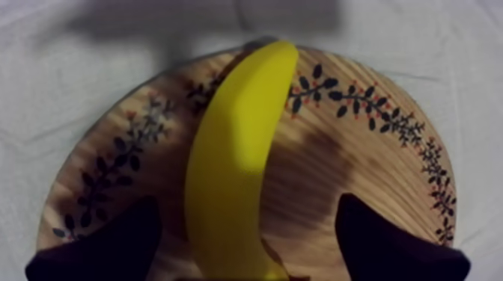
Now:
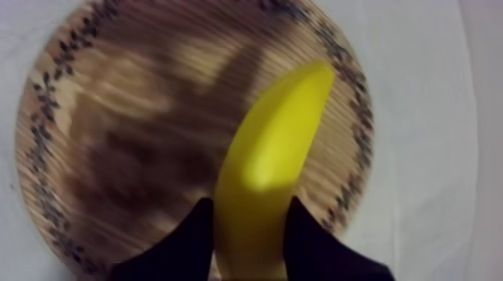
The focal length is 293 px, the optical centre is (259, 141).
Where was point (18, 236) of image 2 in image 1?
out of view
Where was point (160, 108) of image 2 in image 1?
hidden
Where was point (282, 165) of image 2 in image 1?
moved
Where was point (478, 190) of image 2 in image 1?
out of view
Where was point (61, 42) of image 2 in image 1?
[87, 177]
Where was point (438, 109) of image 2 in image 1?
out of view
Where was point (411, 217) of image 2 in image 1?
out of view
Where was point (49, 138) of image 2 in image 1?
out of view
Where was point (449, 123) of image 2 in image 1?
out of view
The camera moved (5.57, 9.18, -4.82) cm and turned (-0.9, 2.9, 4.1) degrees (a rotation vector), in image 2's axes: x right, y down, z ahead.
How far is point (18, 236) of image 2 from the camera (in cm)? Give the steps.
Match in image 1: out of view, so can't triangulate
Depth ≈ 17.3 cm
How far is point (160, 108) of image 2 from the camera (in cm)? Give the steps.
Match in image 1: hidden, so can't triangulate
Depth ≈ 20.3 cm
